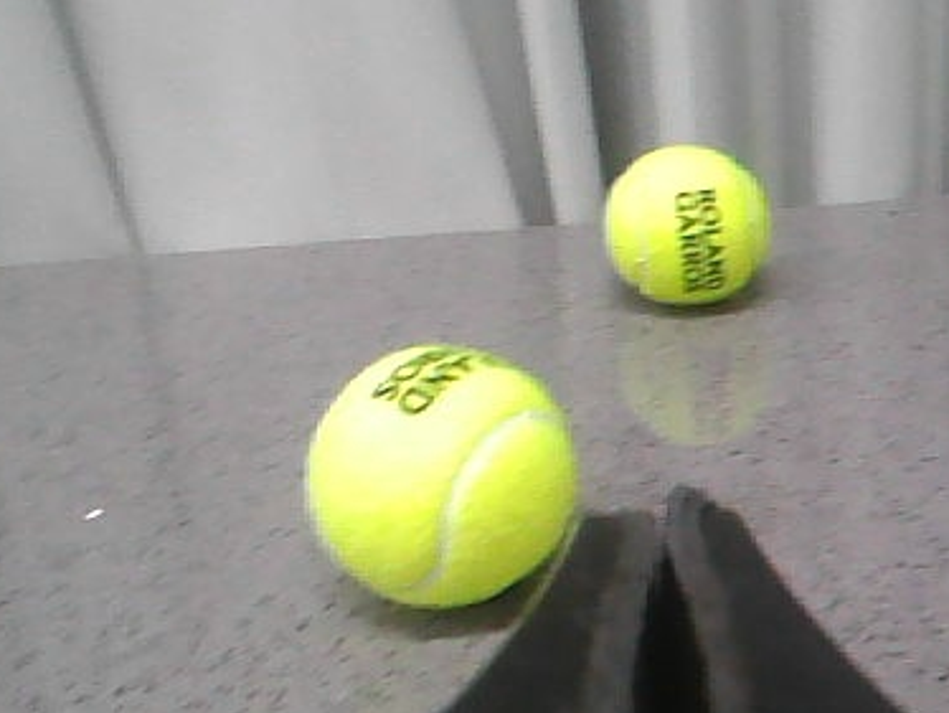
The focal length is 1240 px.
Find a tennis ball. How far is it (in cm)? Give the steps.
Location: (442, 460)
Edges: (305, 475), (574, 475)
Size in the image = 574 - 305 = 269 px
Real size ~ 6.7 cm
Distance = focal length * real size / size in the image = 1240 * 6.7 / 269 = 30.9 cm
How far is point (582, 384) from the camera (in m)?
0.462
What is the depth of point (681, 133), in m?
0.638
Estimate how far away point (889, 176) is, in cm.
64.7
